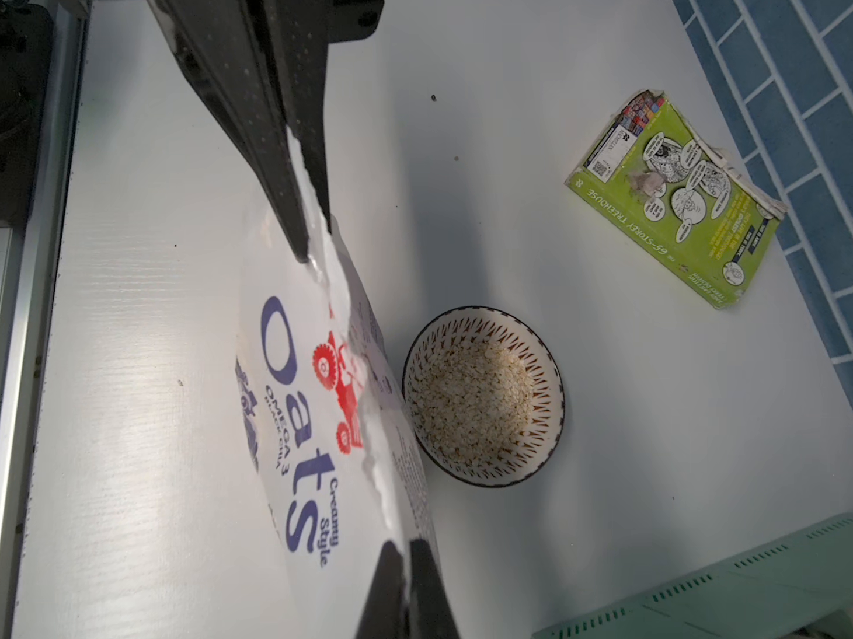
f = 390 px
Find the left/right offset of the green rack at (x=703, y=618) relative to the tips of the gripper.
[1] right by 20.0 centimeters
[2] left by 20.0 centimeters
[1] right by 20.0 centimeters
if the hand moves 20 centimeters straight ahead, does it still fall short of the green rack
[1] Yes
[2] No
[2] No
Please report the up or down distance, in the wrist camera image, between the gripper's pointing line and the green rack.
[1] up by 18.4 centimeters
[2] down by 18.4 centimeters
[2] down by 18.4 centimeters
